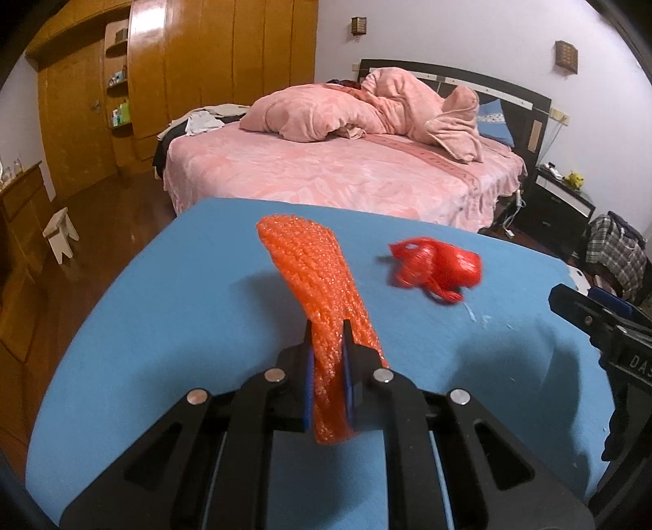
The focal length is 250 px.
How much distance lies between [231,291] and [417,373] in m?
0.164

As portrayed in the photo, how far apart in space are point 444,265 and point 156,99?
9.352 feet

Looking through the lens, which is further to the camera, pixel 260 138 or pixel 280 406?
pixel 260 138

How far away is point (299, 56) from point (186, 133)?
2417mm

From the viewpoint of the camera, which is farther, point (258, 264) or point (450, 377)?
point (258, 264)

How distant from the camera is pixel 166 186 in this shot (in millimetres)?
1195

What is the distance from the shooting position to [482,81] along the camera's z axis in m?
1.276

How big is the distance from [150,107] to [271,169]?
7.895ft

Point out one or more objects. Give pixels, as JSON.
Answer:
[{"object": "orange foam net", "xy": [314, 276]}]

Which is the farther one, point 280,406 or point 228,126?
point 228,126

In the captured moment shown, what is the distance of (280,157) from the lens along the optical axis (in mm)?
615

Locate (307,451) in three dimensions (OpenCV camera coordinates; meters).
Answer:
(-0.012, 0.106, 0.116)

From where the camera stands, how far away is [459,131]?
743 mm

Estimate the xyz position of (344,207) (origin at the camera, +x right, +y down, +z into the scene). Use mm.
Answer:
(29, -108, 435)

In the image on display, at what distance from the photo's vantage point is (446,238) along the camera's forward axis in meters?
0.284

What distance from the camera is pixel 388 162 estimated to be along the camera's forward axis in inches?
25.71

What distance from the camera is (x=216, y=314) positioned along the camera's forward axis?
18.8 cm

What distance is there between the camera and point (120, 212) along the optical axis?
1.442 m
